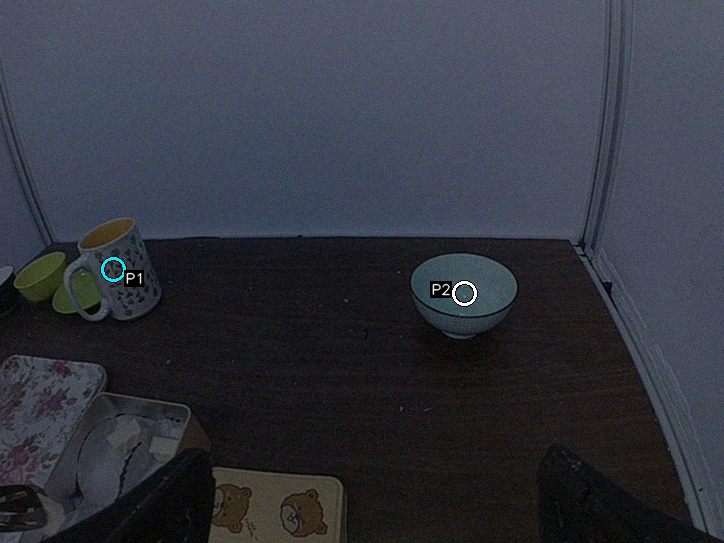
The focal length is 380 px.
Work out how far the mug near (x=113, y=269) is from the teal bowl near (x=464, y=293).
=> Around 426mm, point to point.
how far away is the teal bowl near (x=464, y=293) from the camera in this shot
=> 419mm, roughly.
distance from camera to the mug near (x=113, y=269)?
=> Estimated at 408mm.
